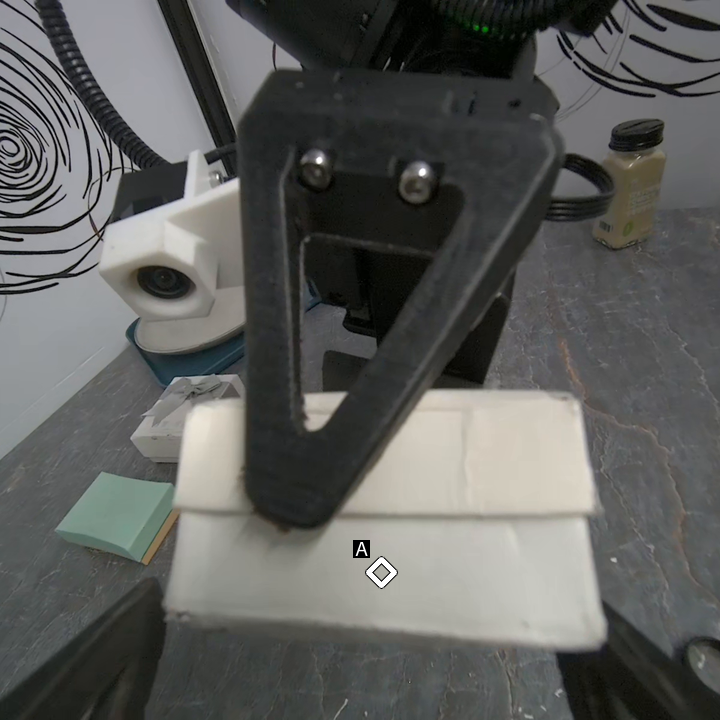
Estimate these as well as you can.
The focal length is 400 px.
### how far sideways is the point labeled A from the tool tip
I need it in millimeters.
3 right

